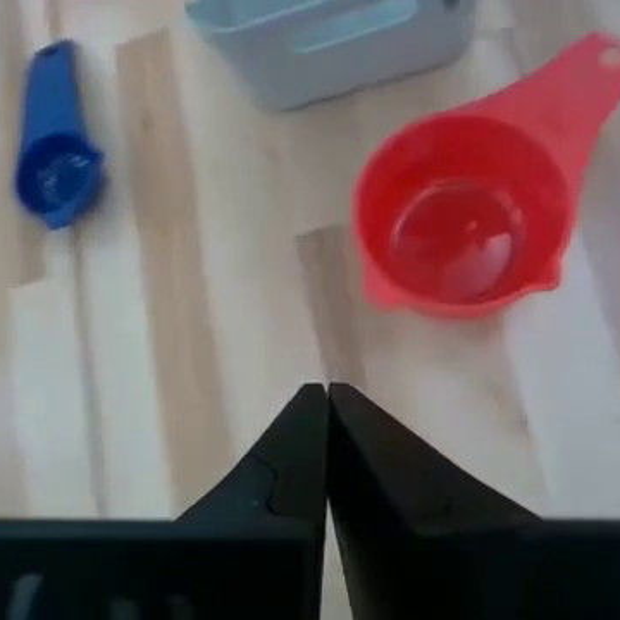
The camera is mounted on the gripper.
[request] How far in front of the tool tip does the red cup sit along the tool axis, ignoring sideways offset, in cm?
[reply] 17 cm
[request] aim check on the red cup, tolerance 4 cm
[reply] no
